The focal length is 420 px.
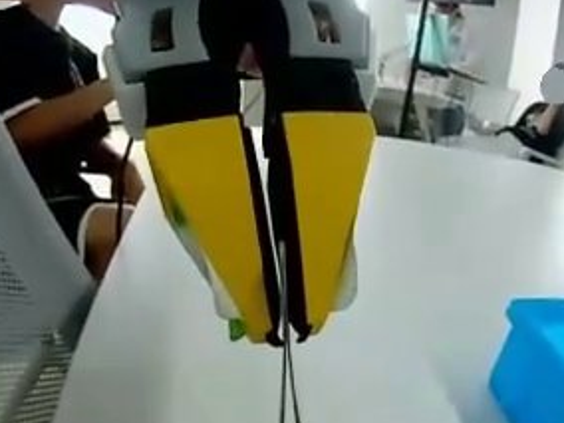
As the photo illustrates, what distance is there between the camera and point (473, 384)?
0.663 ft

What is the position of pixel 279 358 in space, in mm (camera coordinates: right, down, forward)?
(-2, 78, 214)

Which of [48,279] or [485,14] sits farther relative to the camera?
[485,14]

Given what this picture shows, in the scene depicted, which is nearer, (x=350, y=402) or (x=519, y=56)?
(x=350, y=402)

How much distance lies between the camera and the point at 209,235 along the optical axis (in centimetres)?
7.9

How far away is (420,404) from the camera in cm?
18.7

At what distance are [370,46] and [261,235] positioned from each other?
0.07 metres

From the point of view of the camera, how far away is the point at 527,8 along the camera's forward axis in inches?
133.60

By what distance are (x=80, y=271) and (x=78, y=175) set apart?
0.77 metres

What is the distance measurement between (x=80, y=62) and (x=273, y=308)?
106.8 centimetres

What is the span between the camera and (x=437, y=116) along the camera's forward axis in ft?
7.45

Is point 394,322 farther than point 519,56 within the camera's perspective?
No

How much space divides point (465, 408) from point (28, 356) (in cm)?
24.8

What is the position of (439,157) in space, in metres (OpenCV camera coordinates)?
(0.273, -0.105, 0.704)

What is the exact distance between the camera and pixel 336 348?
0.23 m

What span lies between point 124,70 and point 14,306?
0.609ft

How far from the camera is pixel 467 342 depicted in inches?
9.31

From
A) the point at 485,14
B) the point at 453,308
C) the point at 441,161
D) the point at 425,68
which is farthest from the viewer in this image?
the point at 485,14

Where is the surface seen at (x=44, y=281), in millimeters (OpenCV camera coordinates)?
(-152, 36, 237)

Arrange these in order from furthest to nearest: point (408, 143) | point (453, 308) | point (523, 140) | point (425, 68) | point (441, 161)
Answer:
point (523, 140) > point (425, 68) > point (408, 143) > point (441, 161) > point (453, 308)

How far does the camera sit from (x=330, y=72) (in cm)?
10.4

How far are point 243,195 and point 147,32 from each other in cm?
6.4

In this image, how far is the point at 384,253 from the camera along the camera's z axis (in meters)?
0.34
